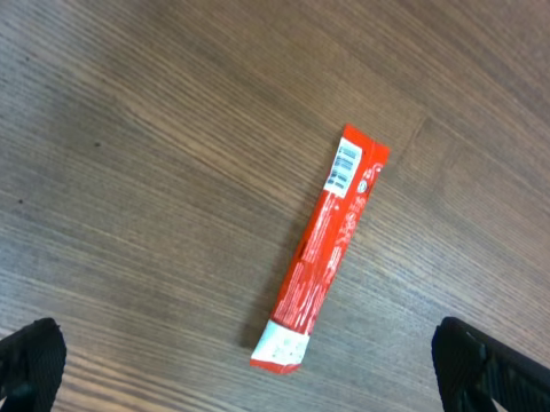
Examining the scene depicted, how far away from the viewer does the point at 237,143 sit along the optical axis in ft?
0.678

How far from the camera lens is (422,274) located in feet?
0.870

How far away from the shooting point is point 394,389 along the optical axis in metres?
0.273

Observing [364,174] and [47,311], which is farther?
[364,174]

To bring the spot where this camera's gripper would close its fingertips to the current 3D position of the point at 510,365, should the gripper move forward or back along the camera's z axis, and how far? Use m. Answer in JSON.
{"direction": "back", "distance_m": 0.023}

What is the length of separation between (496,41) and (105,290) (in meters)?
0.292

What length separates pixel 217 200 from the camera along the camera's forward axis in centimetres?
20.8

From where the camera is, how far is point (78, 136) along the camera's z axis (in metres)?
0.179

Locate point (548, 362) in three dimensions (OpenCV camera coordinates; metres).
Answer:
(0.229, 0.132, 0.325)

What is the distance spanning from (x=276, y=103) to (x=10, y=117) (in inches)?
5.28

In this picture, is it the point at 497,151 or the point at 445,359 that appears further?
the point at 497,151

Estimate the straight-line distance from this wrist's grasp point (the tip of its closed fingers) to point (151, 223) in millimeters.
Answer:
121

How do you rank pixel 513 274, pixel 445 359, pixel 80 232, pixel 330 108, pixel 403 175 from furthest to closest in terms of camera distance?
pixel 513 274 > pixel 403 175 > pixel 330 108 > pixel 80 232 > pixel 445 359

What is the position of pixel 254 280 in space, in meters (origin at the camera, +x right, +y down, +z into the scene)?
(-0.012, 0.045, 0.223)

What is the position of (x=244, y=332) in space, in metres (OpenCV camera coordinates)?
(-0.019, 0.077, 0.225)

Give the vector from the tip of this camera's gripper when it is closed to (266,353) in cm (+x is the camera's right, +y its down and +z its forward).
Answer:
(0.2, 5.2, 12.2)

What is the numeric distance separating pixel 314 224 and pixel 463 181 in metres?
0.116

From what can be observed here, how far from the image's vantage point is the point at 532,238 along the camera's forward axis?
296 millimetres

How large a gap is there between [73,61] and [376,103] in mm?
170

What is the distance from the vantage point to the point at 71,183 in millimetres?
181

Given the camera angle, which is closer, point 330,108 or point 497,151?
point 330,108

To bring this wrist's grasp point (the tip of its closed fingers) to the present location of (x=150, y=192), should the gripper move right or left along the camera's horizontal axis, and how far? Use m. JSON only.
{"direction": "left", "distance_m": 0.059}

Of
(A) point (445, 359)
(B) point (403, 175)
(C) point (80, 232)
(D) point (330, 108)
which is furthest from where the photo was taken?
(B) point (403, 175)

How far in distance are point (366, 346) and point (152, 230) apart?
16.4 centimetres

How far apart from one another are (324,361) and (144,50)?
0.217m

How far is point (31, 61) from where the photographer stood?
0.548 ft

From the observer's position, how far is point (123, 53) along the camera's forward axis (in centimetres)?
18.0
